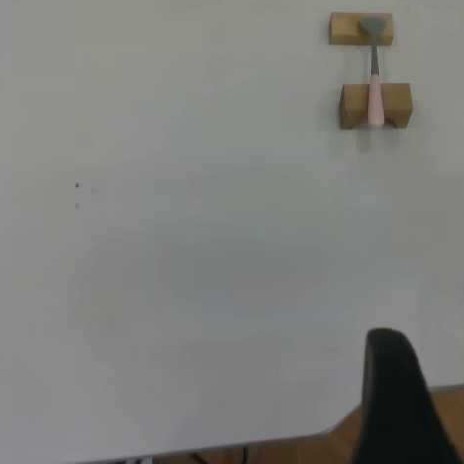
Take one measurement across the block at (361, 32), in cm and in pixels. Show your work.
Physical size ≈ 3.2 cm
Edges: (361, 13), (361, 45)
Size in the image = 45 - 13 = 32 px
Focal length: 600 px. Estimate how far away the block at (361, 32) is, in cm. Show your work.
Depth = focal length * physical size / size in the image = 600 * 3.2 / 32 = 60.0 cm
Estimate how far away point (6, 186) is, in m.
0.552
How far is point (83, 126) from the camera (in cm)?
58.0
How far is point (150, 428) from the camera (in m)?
0.462
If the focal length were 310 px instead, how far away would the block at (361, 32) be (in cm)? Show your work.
Depth = focal length * physical size / size in the image = 310 * 3.2 / 32 = 31.0 cm
